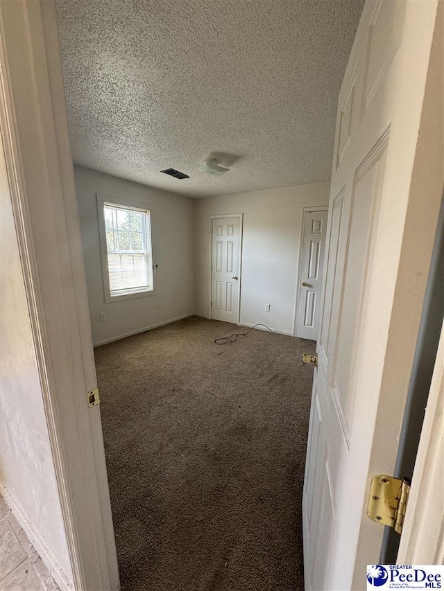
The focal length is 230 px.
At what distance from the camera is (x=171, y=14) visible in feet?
3.40

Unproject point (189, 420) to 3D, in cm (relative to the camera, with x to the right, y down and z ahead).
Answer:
(-27, 107, 199)

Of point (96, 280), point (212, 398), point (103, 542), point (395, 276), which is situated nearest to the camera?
point (395, 276)

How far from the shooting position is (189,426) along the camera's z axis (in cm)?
193

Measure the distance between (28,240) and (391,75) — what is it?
85cm

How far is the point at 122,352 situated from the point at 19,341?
2.64 meters

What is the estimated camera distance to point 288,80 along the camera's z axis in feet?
4.63

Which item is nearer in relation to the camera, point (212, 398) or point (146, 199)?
point (212, 398)

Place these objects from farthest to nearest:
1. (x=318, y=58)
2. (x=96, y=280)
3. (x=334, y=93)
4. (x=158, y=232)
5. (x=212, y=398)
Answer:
(x=158, y=232) > (x=96, y=280) > (x=212, y=398) > (x=334, y=93) > (x=318, y=58)

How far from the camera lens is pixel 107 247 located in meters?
3.45

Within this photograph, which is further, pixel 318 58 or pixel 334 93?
pixel 334 93

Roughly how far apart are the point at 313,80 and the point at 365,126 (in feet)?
4.14

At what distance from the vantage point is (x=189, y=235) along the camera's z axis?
4707 millimetres

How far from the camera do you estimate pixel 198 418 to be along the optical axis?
2025 millimetres

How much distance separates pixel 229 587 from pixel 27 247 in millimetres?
1536

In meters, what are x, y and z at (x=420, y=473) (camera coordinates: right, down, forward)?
(0.28, 0.25, 0.33)

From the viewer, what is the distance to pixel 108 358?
3.06m

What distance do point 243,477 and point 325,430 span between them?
3.27 feet

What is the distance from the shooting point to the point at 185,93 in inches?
61.4

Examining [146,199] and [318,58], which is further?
[146,199]

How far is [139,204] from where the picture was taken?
3715 millimetres

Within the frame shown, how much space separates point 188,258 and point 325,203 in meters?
2.65

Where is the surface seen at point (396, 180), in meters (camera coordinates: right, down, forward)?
(0.26, -0.17, 0.35)
